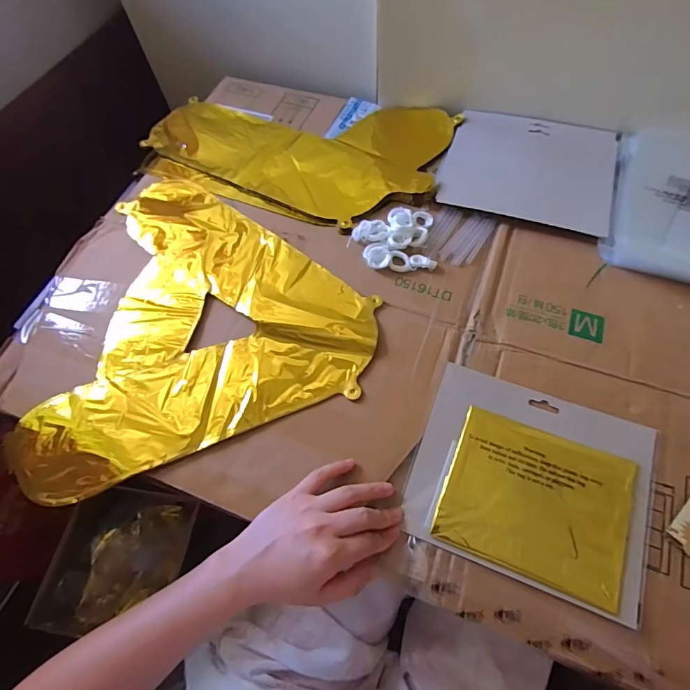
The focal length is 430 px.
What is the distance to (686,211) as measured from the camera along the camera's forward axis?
490 mm

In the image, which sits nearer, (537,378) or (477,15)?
(537,378)

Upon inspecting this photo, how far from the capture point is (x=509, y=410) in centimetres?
40.5

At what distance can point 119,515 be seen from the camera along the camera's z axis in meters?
0.89

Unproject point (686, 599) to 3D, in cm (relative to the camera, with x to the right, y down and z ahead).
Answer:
(27.1, 20.2, 34.0)

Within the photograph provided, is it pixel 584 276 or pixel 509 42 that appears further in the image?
pixel 509 42

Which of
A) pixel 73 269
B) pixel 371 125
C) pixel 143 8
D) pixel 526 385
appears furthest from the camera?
pixel 143 8

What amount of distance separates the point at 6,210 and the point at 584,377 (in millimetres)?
890

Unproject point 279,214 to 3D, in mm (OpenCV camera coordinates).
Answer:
(-84, -165, 542)

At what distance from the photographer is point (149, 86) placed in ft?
3.00

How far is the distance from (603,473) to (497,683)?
22.9cm

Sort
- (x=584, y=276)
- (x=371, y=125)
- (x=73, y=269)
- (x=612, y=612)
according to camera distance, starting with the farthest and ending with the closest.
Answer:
1. (x=371, y=125)
2. (x=73, y=269)
3. (x=584, y=276)
4. (x=612, y=612)

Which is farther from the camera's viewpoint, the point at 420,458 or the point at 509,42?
the point at 509,42

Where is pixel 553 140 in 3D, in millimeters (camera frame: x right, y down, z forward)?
(271, -266, 556)

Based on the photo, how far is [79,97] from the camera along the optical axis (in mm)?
838

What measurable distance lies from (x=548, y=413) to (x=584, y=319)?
11.9cm

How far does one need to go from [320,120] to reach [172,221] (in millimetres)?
265

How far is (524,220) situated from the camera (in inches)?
20.21

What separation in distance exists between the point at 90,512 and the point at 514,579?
2.689 ft

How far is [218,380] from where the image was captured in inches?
17.07

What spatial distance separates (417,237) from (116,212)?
0.39m

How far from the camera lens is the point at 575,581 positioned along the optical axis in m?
0.34

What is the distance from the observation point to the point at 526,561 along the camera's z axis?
1.150ft
